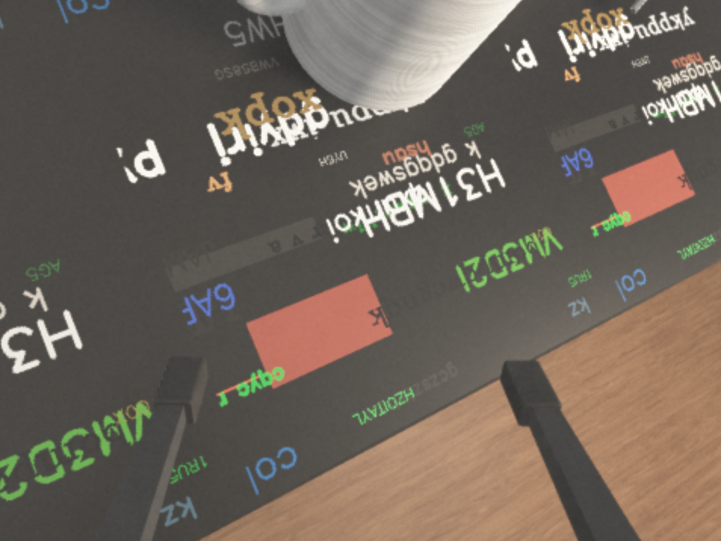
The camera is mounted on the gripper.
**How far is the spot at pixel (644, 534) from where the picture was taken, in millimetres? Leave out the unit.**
1265

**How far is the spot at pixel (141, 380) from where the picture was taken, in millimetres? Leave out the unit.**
204

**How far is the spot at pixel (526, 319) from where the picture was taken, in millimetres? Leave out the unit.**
268

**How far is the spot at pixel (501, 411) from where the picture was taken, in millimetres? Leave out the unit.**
1205

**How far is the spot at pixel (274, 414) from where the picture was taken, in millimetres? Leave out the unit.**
219

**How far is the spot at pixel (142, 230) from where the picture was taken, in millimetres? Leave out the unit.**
216

